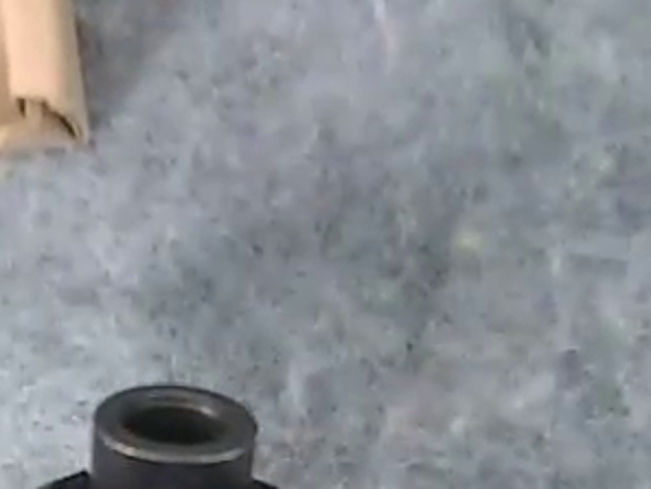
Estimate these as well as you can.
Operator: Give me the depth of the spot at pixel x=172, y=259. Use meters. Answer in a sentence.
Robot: Looking through the camera, the spot at pixel x=172, y=259 is about 0.153 m away.
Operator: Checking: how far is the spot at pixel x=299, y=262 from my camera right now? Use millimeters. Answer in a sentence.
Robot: From where the picture was taken, the spot at pixel x=299, y=262 is about 155 mm away.
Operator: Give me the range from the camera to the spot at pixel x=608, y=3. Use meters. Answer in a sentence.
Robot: The camera is separated from the spot at pixel x=608, y=3 by 0.157 m.
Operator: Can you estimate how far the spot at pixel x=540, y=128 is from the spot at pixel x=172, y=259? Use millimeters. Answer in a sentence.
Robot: Measured point to point, the spot at pixel x=172, y=259 and the spot at pixel x=540, y=128 are 59 mm apart.
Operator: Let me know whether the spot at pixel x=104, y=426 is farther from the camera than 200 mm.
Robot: no
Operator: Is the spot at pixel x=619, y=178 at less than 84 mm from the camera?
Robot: no
